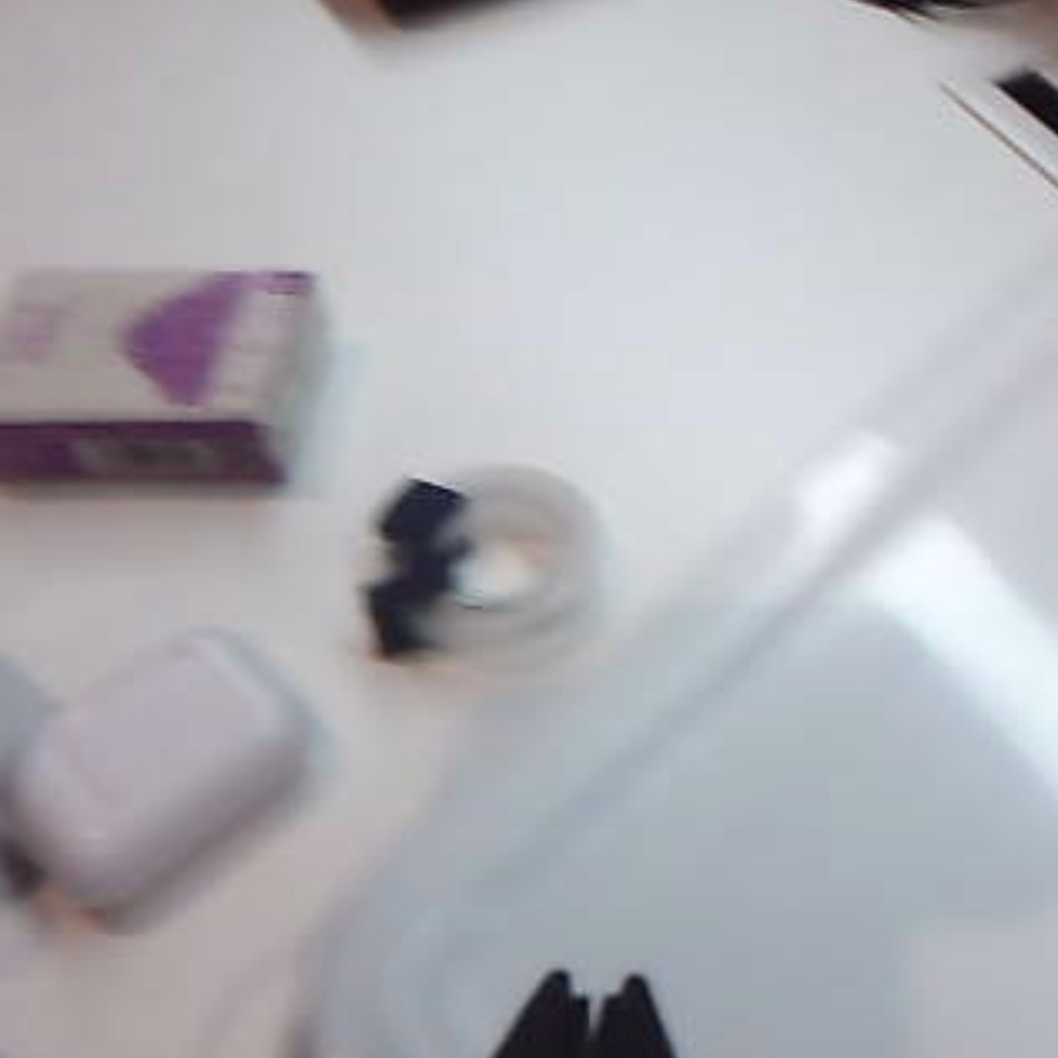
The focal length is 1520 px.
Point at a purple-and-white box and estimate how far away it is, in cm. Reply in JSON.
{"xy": [115, 376], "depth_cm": 36.4}
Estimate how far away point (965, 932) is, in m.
0.28
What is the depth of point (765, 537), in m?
0.35
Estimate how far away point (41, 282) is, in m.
0.39
